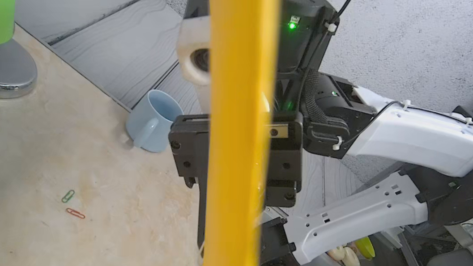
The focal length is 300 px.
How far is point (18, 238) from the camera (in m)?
0.372
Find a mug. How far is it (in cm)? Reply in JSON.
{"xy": [152, 121], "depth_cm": 58.3}
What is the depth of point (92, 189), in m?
0.489
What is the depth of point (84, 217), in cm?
44.9
